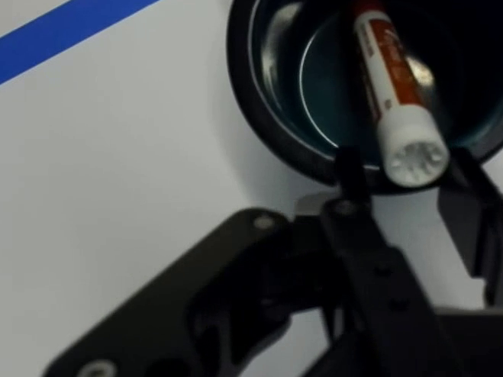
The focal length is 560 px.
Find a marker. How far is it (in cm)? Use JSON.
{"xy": [392, 66], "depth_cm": 18.9}
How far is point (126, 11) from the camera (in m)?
0.289
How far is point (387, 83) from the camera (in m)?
0.183
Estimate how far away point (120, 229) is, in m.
0.276
